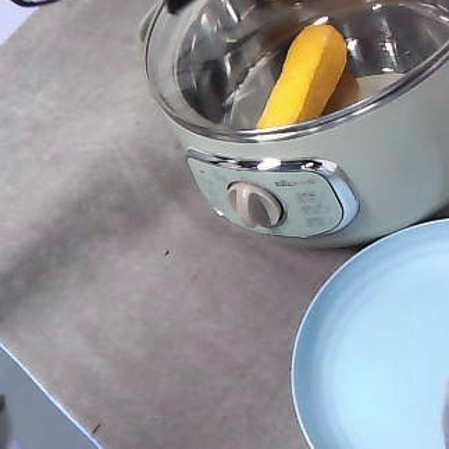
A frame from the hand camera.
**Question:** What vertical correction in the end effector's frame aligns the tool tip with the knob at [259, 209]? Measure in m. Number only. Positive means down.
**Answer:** 0.026

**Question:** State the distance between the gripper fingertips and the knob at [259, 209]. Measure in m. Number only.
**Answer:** 0.290

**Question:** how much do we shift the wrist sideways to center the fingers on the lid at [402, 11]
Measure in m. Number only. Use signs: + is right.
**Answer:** 0.129

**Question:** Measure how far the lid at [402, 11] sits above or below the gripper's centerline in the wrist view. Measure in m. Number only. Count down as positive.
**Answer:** -0.097

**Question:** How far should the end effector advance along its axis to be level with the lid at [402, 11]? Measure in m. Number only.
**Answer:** 0.403

